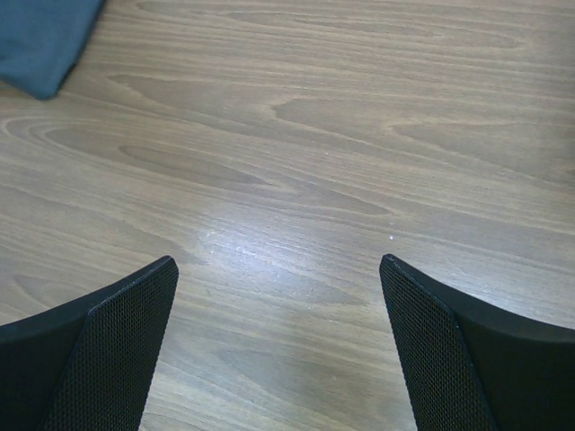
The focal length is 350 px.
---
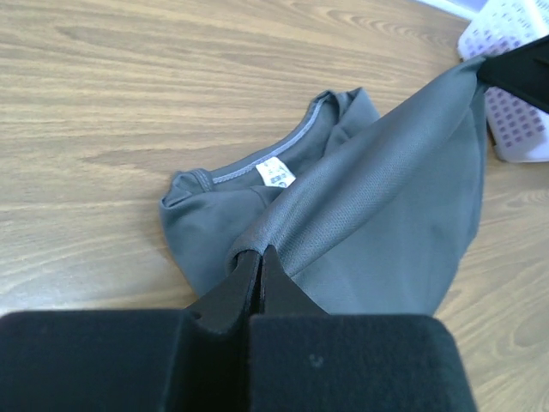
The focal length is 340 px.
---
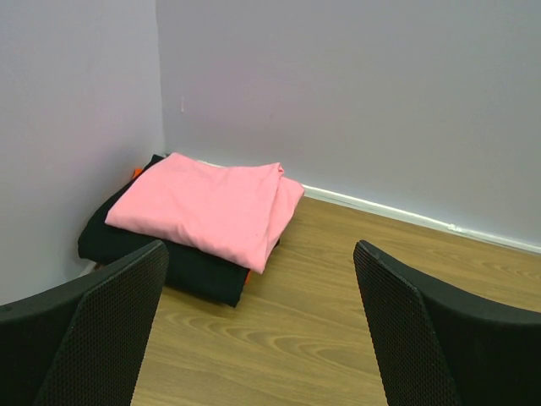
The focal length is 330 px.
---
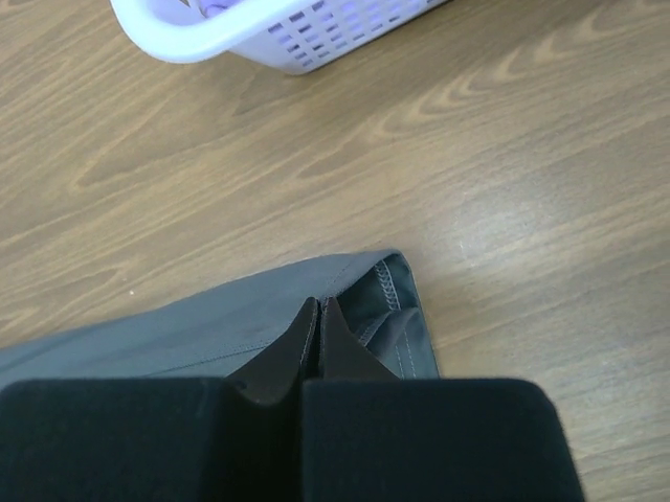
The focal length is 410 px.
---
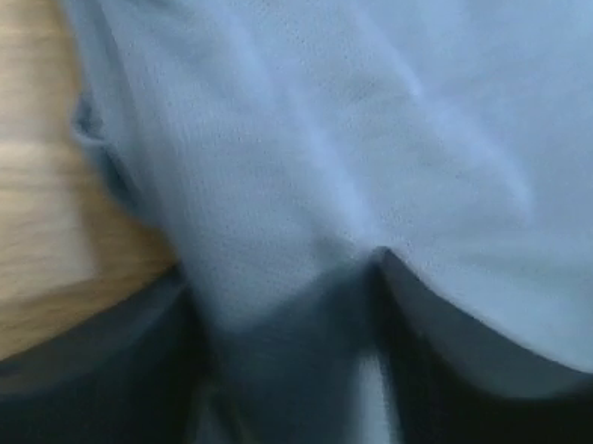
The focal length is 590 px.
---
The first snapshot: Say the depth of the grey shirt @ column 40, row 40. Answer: 38.0 centimetres.
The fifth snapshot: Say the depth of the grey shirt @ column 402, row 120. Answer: 16.8 centimetres.
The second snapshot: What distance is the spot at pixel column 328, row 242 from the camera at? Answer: 16.4 centimetres.
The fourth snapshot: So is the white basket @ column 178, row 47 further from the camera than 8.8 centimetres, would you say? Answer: Yes.
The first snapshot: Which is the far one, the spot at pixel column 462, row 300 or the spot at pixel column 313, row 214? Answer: The spot at pixel column 313, row 214.
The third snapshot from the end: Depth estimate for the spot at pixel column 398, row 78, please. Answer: 52.6 centimetres.
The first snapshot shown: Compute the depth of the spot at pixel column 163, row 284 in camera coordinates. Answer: 13.5 centimetres.
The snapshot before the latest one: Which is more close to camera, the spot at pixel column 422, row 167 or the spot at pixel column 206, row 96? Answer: The spot at pixel column 422, row 167.
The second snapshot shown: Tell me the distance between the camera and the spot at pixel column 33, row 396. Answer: 2.9 centimetres.
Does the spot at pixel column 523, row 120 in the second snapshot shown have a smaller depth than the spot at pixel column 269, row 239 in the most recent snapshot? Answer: No.
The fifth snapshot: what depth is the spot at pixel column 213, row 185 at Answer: 12.3 centimetres.
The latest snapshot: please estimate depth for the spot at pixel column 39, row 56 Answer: 13.6 centimetres.
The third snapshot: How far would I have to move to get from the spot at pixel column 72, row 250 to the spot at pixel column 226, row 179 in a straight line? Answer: 24.4 centimetres.
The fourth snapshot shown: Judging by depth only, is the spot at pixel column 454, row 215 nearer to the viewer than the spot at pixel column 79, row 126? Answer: Yes.
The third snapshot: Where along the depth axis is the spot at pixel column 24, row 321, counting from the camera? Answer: 6.6 centimetres.
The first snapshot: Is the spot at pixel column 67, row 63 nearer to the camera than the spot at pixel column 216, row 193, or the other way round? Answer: The spot at pixel column 216, row 193.
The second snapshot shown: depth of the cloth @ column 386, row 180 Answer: 18.3 centimetres.
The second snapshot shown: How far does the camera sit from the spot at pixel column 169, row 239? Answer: 21.0 centimetres.
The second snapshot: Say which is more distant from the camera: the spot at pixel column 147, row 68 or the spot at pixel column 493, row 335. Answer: The spot at pixel column 493, row 335.
